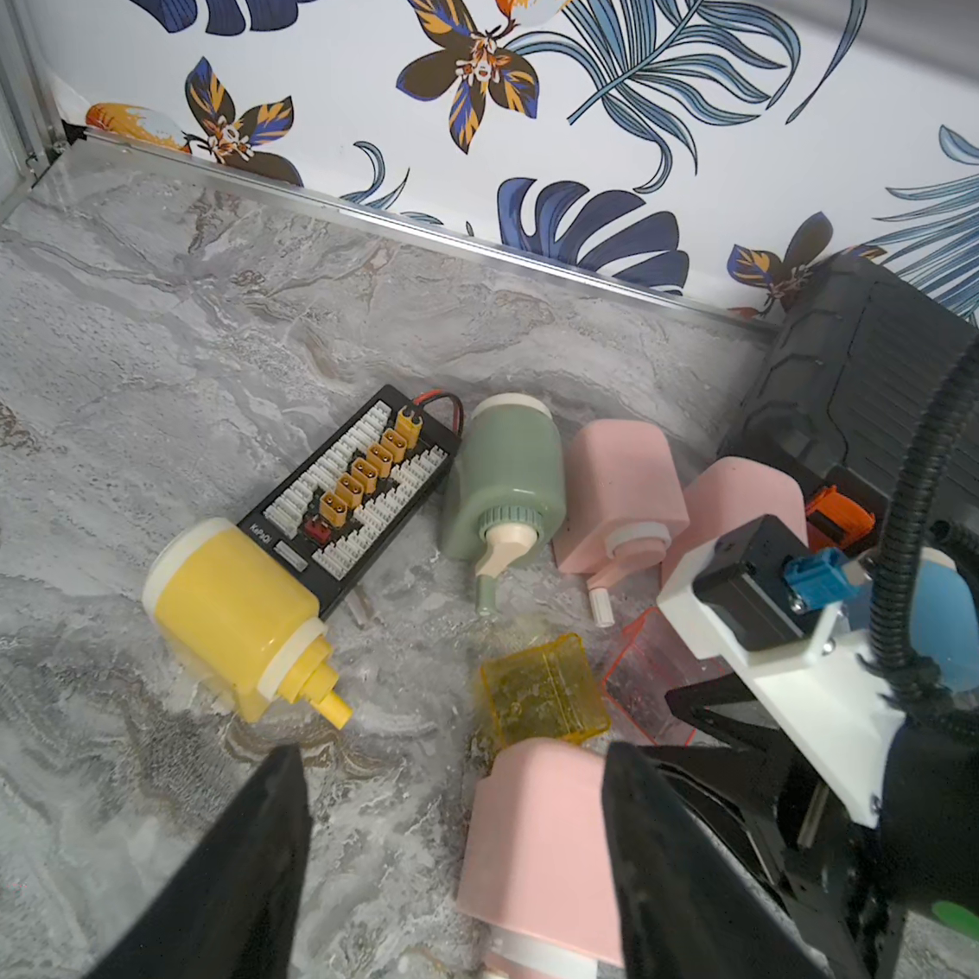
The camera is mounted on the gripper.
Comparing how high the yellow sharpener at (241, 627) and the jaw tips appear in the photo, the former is higher.
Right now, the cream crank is 205 millimeters from the gripper tips.
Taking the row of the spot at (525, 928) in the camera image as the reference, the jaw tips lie above it.
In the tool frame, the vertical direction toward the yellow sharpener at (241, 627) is down.
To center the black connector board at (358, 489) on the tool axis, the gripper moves 58 millimeters to the left and 83 millimeters down.
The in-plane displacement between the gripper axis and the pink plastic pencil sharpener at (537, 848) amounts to 30 millimeters to the right and 136 millimeters down.
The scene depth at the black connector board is 337 millimeters.
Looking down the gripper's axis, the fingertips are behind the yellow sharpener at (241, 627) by 113 millimeters.
